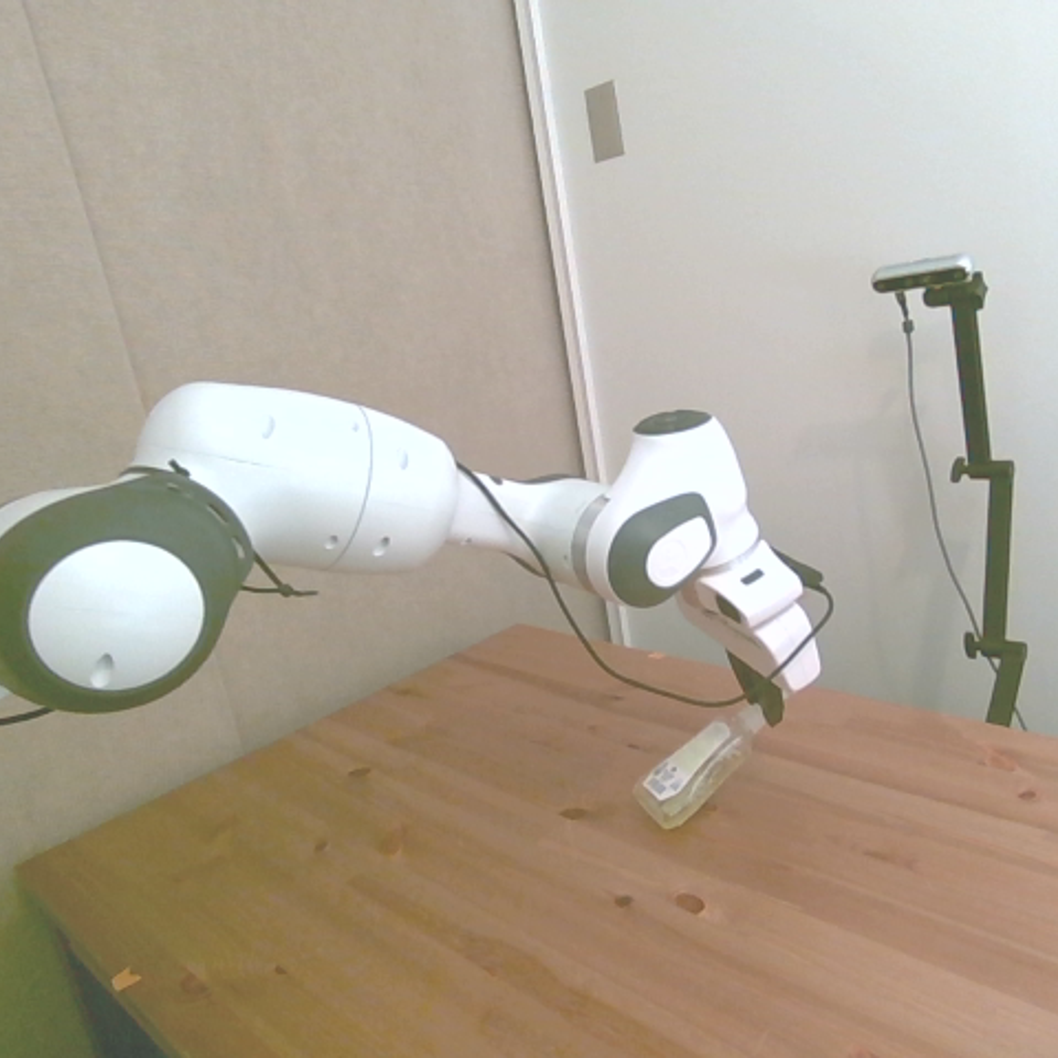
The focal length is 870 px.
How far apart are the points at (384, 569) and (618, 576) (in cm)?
19.2
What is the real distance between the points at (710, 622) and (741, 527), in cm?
13.8
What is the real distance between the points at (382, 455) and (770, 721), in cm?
51.9
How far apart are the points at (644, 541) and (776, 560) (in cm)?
15.3
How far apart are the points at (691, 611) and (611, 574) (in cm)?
23.3
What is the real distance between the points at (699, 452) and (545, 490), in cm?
14.2
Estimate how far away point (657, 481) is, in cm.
70.1
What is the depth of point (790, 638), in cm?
74.8
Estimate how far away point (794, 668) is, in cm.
75.6
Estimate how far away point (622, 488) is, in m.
0.704
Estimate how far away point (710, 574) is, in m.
0.766
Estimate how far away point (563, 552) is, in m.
0.723
